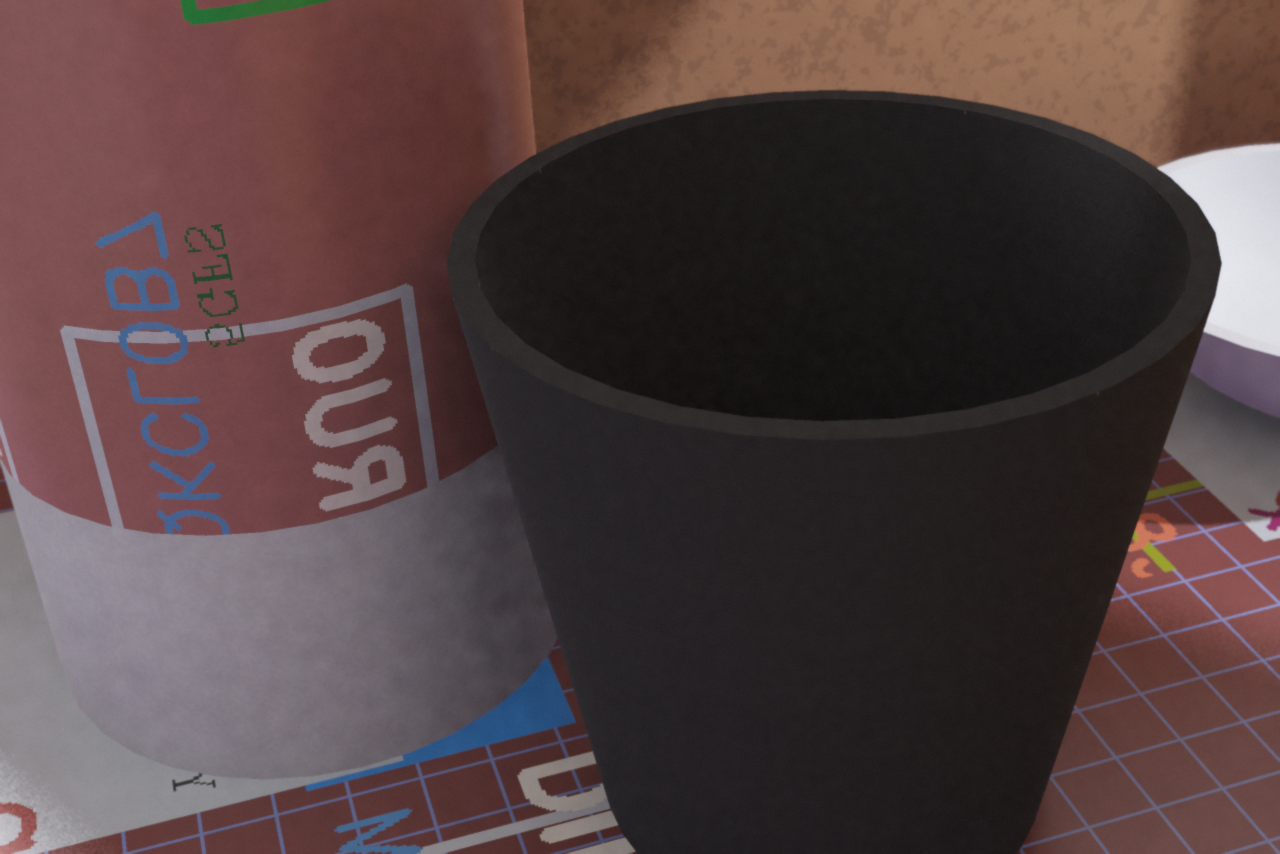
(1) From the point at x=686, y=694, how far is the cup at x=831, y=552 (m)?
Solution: About 0.029 m
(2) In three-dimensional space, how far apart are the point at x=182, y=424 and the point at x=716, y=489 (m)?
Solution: About 0.072 m
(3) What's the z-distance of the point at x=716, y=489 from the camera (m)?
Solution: About 0.156 m
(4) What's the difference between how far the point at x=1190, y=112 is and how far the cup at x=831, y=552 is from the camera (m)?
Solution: About 0.183 m
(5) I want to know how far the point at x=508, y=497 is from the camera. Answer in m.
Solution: About 0.224 m
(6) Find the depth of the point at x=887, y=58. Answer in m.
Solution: About 0.312 m
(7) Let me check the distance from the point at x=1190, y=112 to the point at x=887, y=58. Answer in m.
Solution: About 0.071 m
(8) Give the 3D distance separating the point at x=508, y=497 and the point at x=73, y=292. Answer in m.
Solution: About 0.062 m
